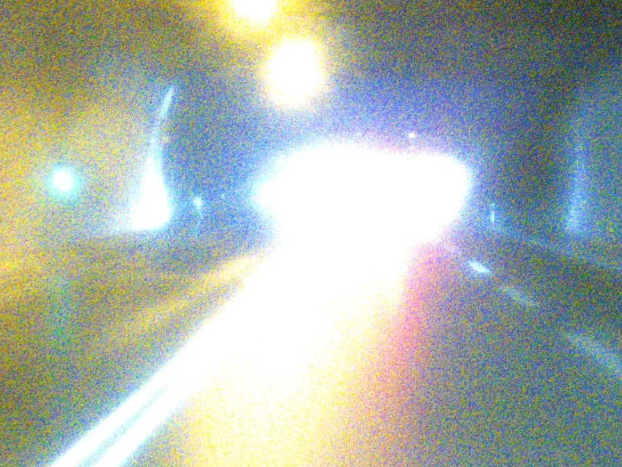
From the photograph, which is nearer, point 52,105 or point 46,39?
point 46,39

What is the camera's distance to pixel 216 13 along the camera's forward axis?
23080mm

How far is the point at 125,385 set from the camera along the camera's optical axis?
8126 millimetres

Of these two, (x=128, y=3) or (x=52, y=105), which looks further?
(x=52, y=105)

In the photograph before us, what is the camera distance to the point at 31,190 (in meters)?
22.8

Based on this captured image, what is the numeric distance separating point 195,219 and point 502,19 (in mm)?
35291

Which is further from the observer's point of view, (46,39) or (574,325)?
(46,39)

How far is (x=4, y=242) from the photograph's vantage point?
827 inches

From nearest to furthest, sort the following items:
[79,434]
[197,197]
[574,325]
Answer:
[79,434] → [574,325] → [197,197]

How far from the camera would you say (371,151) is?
28396mm

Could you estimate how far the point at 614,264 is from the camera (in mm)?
22372

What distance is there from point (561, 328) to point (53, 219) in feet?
47.7

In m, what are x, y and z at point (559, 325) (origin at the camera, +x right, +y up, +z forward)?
(2.87, -1.01, 12.32)

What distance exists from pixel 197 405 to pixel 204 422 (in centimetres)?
15

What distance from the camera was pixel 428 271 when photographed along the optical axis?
93.5 ft

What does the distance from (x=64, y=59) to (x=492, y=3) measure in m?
9.59

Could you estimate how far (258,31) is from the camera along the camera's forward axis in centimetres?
2370

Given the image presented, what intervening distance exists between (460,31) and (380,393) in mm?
16165

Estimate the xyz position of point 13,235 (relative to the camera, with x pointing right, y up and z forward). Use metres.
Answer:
(-5.72, -0.02, 21.42)

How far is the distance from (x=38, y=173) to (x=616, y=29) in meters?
12.4

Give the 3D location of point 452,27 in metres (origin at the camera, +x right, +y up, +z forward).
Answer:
(3.08, 4.27, 23.20)

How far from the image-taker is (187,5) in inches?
865

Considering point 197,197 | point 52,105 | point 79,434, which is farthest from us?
point 197,197
